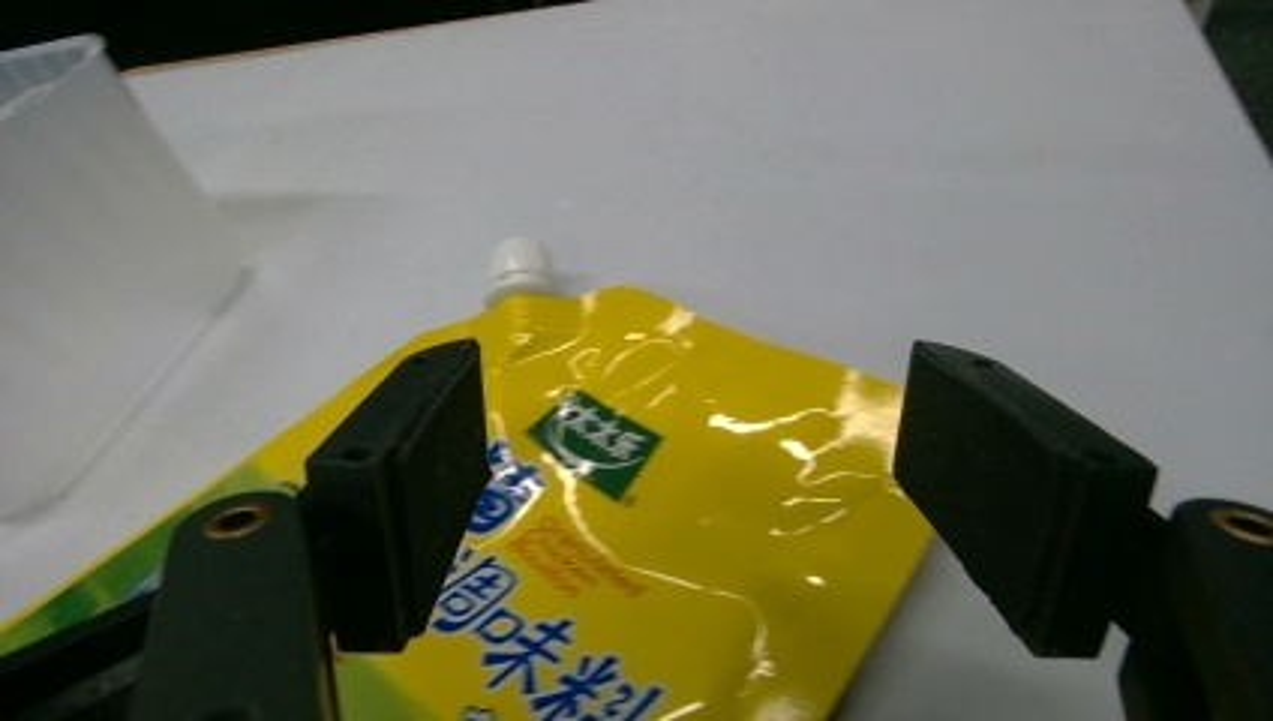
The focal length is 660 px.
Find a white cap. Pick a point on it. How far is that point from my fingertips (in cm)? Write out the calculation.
Where the fingertips would meet: pixel (686, 398), depth ≈ 11.2 cm
White cap: pixel (517, 256), depth ≈ 20.7 cm
Forward = object depth - fingertip depth = 20.7 - 11.2 = 9.5 cm
Right of the fingertips ≈ -4.6 cm
Down from the fingertips ≈ -3.9 cm
Total distance = √(forward² + right² + down²) = √(9.5² + (-4.6)² + (-3.9)²) = 11.3 cm
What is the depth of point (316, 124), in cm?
35.6
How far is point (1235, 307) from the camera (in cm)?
15.3
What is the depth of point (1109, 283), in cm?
16.6
